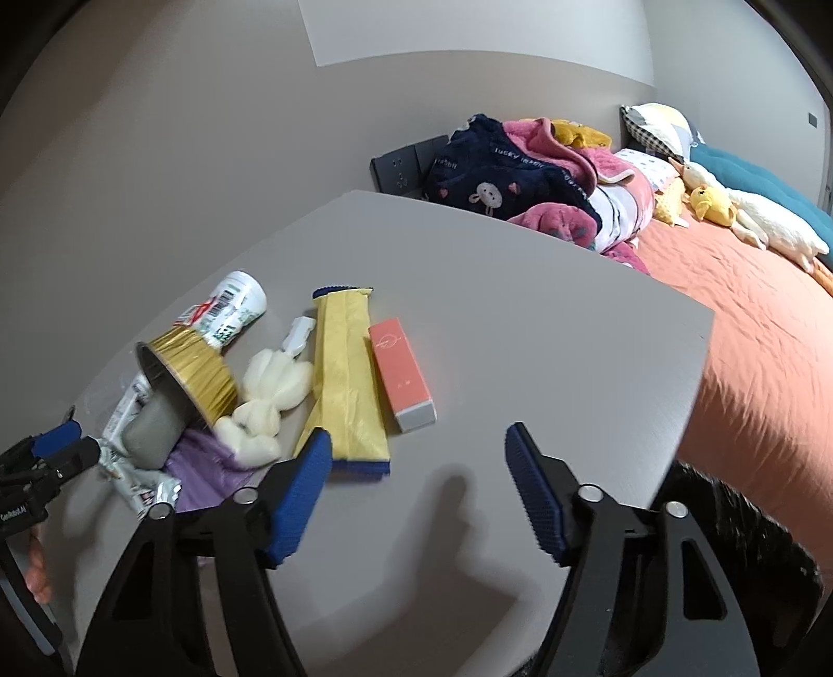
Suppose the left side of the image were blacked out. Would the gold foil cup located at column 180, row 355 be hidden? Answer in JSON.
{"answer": "yes"}
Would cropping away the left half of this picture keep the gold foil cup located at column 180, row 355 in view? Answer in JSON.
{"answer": "no"}
